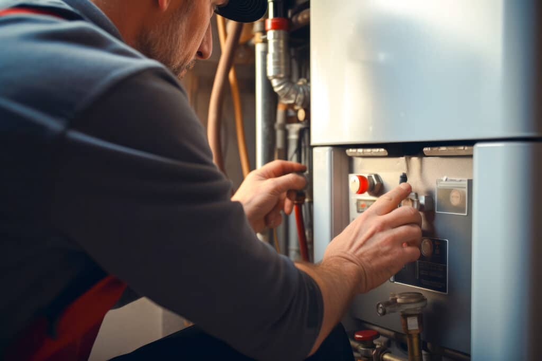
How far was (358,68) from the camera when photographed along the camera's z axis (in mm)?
907

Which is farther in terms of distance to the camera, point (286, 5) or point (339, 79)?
point (286, 5)

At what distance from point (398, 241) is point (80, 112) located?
0.51 metres

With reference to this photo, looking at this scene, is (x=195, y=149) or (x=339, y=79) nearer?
(x=195, y=149)

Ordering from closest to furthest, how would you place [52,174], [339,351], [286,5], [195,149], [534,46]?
[52,174], [195,149], [534,46], [339,351], [286,5]

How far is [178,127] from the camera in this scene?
1.77 feet

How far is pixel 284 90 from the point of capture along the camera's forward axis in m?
1.23

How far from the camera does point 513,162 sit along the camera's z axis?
709 mm

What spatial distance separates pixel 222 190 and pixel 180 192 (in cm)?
6

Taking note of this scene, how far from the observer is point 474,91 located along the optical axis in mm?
740

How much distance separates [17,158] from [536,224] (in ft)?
2.16

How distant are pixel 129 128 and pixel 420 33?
0.52m

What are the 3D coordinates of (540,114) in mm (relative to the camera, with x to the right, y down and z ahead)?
(369, -90, 698)

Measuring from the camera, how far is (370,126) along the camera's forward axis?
89 centimetres

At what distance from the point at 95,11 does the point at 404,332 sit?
69 cm

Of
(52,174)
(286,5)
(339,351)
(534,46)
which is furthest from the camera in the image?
(286,5)

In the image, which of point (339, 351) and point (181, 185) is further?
point (339, 351)

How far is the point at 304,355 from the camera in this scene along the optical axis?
64 cm

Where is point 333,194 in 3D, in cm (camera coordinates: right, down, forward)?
(12, 3, 100)

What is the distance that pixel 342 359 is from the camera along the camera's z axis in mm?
846

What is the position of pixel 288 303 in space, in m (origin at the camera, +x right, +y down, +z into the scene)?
(0.02, 0.15, 0.61)

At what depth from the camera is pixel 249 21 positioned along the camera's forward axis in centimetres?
106

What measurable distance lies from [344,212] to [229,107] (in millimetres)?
779
